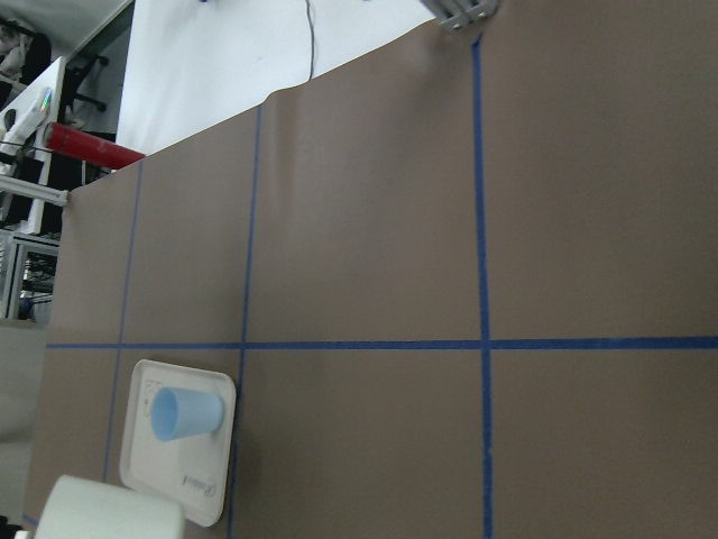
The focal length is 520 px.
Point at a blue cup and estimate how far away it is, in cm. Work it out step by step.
Location: (183, 412)
Opposite edges: (152, 414), (223, 414)
Apparent size = 223 - 152 = 71 px
True size ≈ 10.3 cm
Distance from the camera = focal length × true size / apparent size = 520 × 10.3 / 71 = 75.4 cm
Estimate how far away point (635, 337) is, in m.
0.44
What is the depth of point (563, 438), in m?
0.46
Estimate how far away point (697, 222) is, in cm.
42.5
